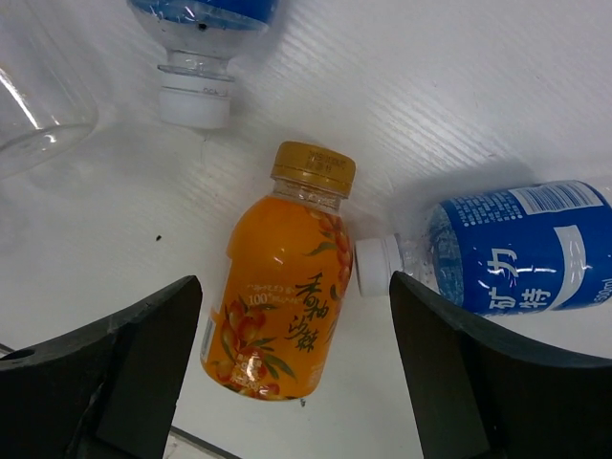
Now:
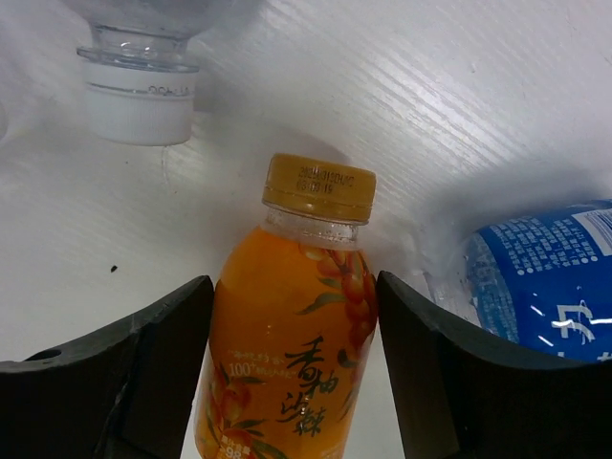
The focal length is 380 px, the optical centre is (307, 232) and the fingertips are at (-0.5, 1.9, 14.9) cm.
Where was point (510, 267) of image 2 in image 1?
[459, 222]
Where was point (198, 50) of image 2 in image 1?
[233, 71]
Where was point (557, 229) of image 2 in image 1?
[496, 198]
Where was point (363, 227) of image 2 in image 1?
[344, 200]
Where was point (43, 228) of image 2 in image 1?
[108, 203]
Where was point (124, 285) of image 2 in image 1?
[165, 252]
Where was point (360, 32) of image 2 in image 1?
[350, 58]
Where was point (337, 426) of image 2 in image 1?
[323, 347]
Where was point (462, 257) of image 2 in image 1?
[424, 219]
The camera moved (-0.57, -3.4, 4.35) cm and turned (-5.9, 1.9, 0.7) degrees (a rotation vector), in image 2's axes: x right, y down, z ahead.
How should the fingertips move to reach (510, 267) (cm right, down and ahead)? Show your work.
Same point in image 1: (459, 222)
Lens distortion: small
With the camera's turn undone = (459, 222) rotated by (5.9, -1.9, -0.7) degrees = (445, 181)
Shift in y = 181 − 267 = -86 px
Pixels from centre = 181 − 232 = -51 px
Depth = (focal length × move down − pixels from centre × move ahead) ÷ shift = (380 × (-3.4) − (-51) × 4.35) ÷ (-86) = (-1292 − (-221.85)) ÷ (-86) = -1070.15 ÷ (-86) = 12.4 cm
Right of the camera = (x − centre x) × depth ÷ focal length = (510 − 307) × 12.4 ÷ 380 = 6.6 cm
Down from the camera = (y − centre y) × depth ÷ focal length = (267 − 232) × 12.4 ÷ 380 = 1.1 cm
Offset = (right, down, depth) − fingertips = (6.6, 1.1, 12.4) − (-0.5, 1.9, 14.9) = (7.1, -0.8, -2.5) cm
Between the fingers? no
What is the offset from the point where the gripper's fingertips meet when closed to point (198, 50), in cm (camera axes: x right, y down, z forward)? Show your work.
Same point in image 1: (233, 71)
Lens distortion: small
With the camera's turn undone = (233, 71) rotated by (5.9, -1.9, -0.7) degrees = (213, 22)
Shift in y = 22 − 50 = -28 px
Pixels from centre = 22 − 232 = -210 px
Depth = (focal length × move down − pixels from centre × move ahead) ÷ shift = (380 × (-3.4) − (-210) × 4.35) ÷ (-28) = (-1292 − (-913.5)) ÷ (-28) = -378.5 ÷ (-28) = 13.5 cm
Right of the camera = (x − centre x) × depth ÷ focal length = (198 − 307) × 13.5 ÷ 380 = -3.9 cm
Down from the camera = (y − centre y) × depth ÷ focal length = (50 − 232) × 13.5 ÷ 380 = -6.5 cm
Offset = (right, down, depth) − fingertips = (-3.9, -6.5, 13.5) − (-0.5, 1.9, 14.9) = (-3.4, -8.4, -1.4) cm
Between the fingers? no
